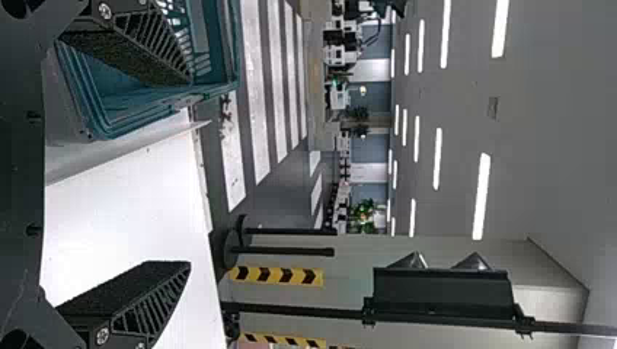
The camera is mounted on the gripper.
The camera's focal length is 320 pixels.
Q1. Which of the traffic light at x=440, y=294 and the surface at x=144, y=239 is at the greater distance from the camera? Return JSON.
A1. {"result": "traffic light at x=440, y=294"}

Q2. What is the distance between the camera and the surface at x=460, y=252, in m? Return JSON.
A2. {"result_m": 2.82}

Q3. Depth estimate for the surface at x=361, y=172, please. Report lengths in m. Return JSON.
A3. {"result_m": 12.91}

Q4. Can you tell how far the surface at x=267, y=118 is from the camera, in m? Return JSON.
A4. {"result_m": 3.74}

Q5. Depth reading at the surface at x=424, y=252, in m? Return JSON.
A5. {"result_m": 2.88}

